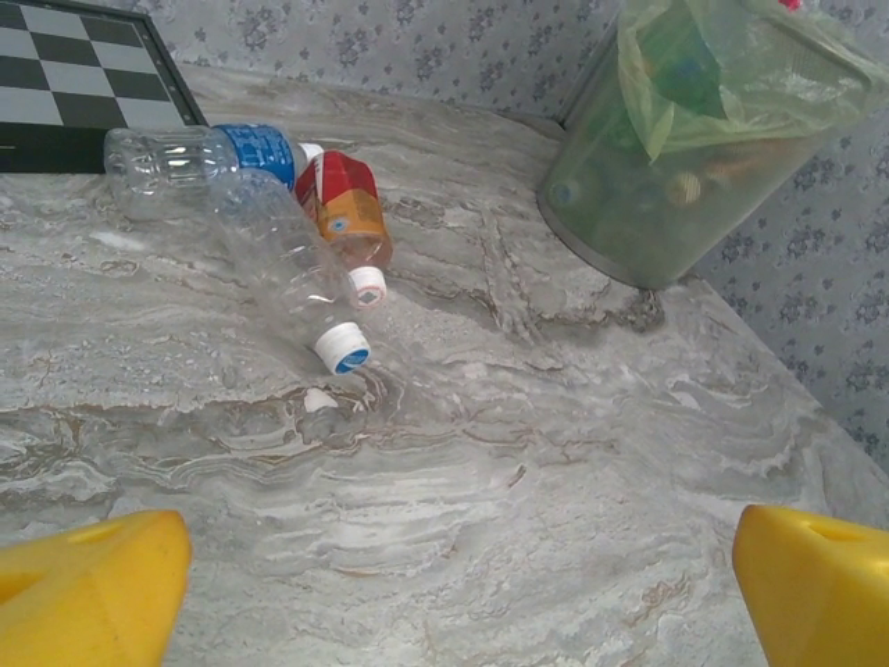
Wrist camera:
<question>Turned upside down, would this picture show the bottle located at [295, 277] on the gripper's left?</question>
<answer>No</answer>
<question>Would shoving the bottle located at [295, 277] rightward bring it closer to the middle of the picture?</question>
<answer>Yes</answer>
